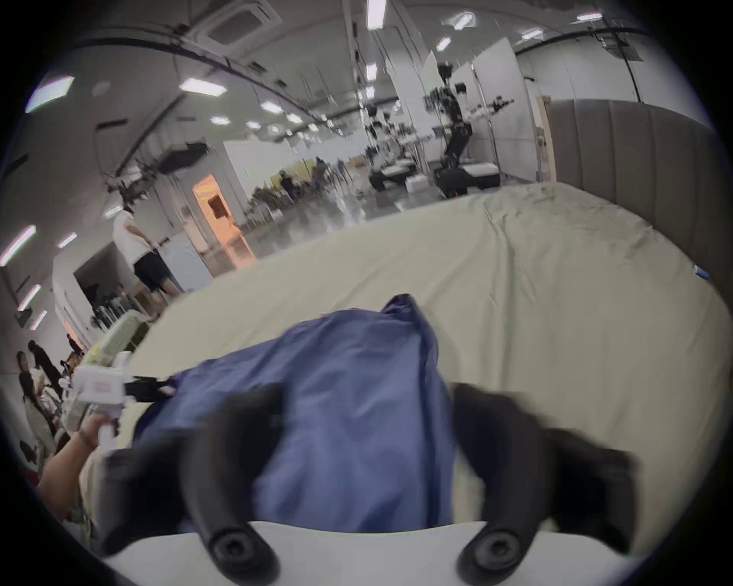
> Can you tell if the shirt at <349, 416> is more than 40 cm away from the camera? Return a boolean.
False
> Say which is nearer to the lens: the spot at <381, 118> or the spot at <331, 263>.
The spot at <331, 263>.
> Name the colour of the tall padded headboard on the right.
Grey-brown
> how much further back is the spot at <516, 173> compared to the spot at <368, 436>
189.4 cm.
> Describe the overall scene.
A fisheye view from a gripper looks over a bed with a pale green sheet, with a piece of blue fabric lying on it. Another hand-held gripper reaches in from the left towards the fabric. Behind the bed is a large, brightly lit indoor space with several people and robots.
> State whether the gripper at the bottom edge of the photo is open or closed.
Open
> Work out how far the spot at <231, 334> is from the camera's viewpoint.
41.5 cm.
